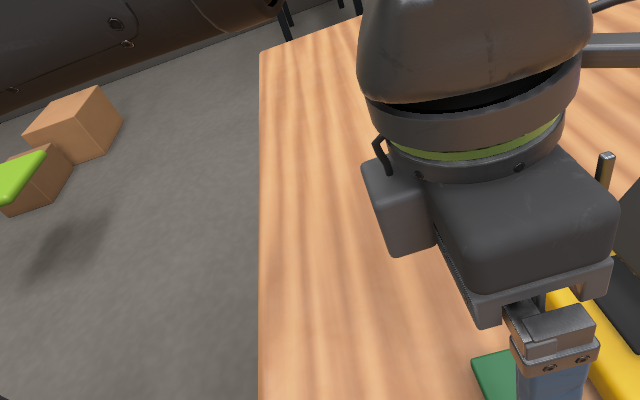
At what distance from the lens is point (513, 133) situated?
115mm

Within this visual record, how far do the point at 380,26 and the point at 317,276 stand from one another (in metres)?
0.374

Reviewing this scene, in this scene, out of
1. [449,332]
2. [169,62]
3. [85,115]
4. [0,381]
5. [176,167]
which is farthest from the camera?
[169,62]

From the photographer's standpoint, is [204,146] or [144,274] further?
[204,146]

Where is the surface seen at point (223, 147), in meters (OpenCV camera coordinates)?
(-0.596, -0.324, 2.434)

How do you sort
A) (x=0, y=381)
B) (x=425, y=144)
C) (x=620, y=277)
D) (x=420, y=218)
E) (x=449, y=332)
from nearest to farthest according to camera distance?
(x=425, y=144) → (x=420, y=218) → (x=620, y=277) → (x=449, y=332) → (x=0, y=381)

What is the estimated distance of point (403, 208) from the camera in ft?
0.510

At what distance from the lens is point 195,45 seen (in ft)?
13.416

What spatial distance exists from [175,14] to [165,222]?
208.4 centimetres

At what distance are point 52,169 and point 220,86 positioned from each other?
133.8cm

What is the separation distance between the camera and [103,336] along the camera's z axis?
5.223ft

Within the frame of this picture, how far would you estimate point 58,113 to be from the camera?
281.7cm

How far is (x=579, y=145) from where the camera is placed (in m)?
0.477

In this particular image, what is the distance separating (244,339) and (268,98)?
90.2cm

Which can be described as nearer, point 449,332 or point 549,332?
point 549,332

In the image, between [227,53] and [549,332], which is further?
[227,53]

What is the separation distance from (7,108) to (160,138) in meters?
2.884

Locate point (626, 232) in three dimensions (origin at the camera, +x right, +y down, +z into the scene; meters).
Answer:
(0.227, 0.024, 0.292)

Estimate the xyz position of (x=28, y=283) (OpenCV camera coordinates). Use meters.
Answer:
(-1.491, 0.427, 2.015)

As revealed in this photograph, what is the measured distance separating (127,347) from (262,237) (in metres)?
1.293

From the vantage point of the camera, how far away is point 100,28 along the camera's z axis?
11.0 centimetres

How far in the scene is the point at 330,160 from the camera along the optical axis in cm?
61.0

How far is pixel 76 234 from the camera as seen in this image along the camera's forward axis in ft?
7.274
